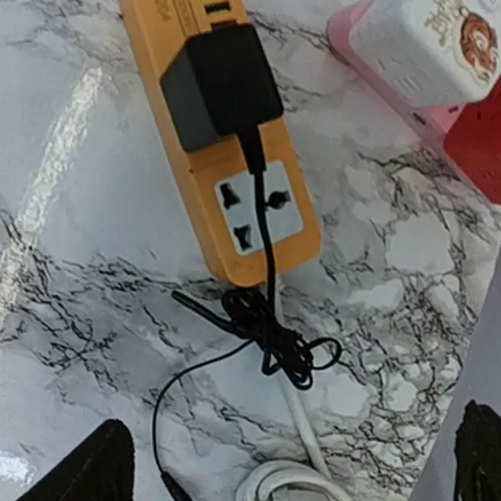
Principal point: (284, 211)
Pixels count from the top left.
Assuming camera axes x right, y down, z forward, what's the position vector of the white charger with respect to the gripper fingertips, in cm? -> 6.5, -12.5, 8.1
